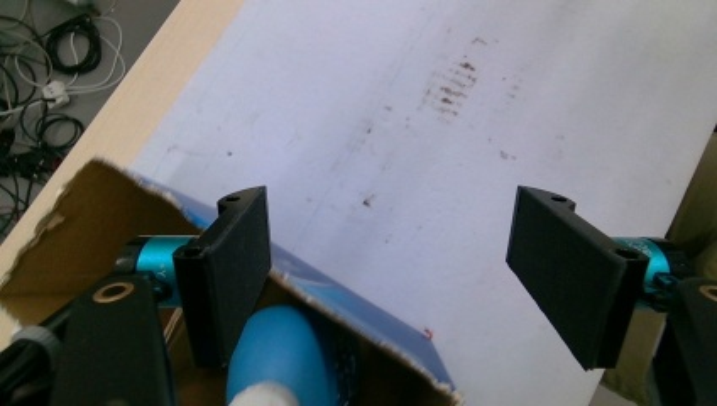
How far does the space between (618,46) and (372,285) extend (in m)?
0.352

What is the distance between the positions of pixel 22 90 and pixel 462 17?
146.9 cm

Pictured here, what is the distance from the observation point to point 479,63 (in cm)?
38.5

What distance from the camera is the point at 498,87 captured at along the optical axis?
1.242 ft

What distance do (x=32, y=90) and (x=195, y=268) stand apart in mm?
1580

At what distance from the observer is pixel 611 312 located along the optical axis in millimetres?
72

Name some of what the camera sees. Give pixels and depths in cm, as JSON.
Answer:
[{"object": "box", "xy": [85, 220], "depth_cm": 23.6}, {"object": "bottle", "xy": [283, 347], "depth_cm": 18.4}]

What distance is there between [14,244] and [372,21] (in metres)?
0.463

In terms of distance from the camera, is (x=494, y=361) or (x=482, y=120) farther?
(x=482, y=120)

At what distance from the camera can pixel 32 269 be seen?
0.718 ft

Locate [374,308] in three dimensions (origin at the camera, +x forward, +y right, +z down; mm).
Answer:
(311, 13, 90)

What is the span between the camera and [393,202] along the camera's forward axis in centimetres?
36.3

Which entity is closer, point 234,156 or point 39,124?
point 234,156

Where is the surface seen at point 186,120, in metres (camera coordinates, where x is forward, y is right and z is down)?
(0.399, -0.187, -0.090)

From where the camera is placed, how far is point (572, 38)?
383mm

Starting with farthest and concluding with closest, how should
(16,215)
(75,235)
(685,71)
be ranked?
(16,215) > (685,71) > (75,235)

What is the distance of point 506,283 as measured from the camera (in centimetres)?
33.9

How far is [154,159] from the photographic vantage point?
0.392m
